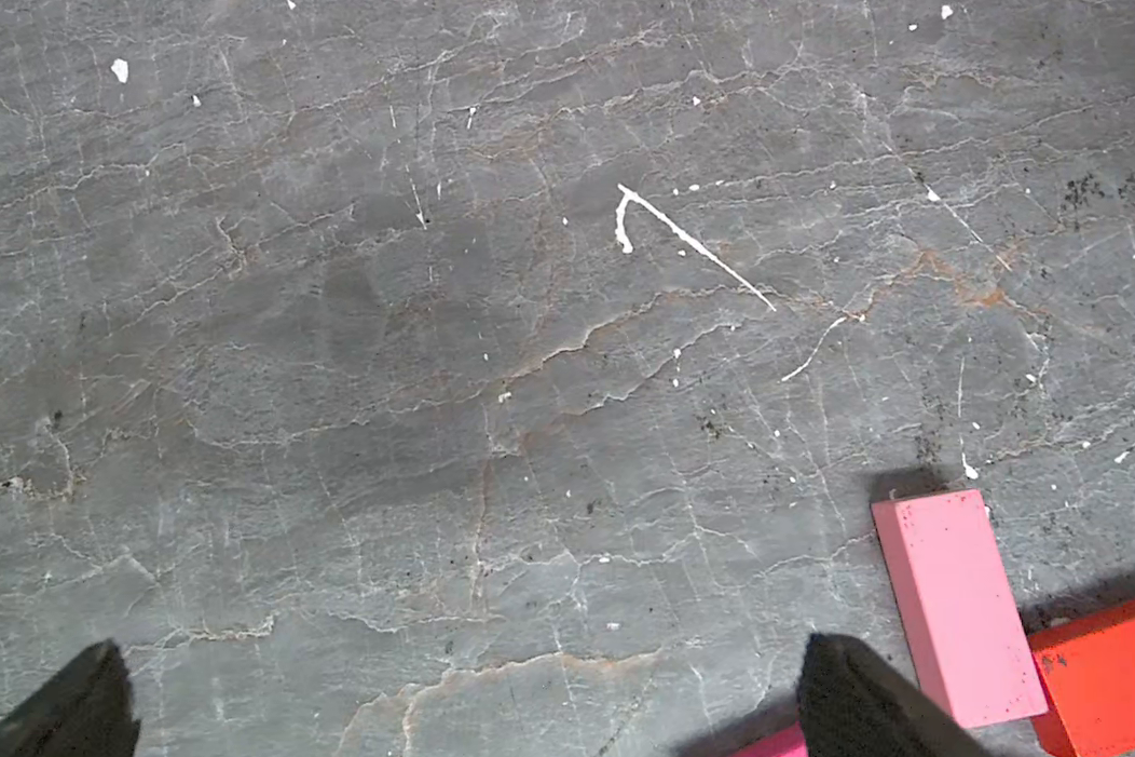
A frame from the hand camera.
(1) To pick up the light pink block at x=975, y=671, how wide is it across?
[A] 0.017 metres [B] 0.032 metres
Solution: [B]
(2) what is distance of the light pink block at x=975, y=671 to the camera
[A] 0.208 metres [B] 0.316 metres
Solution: [A]
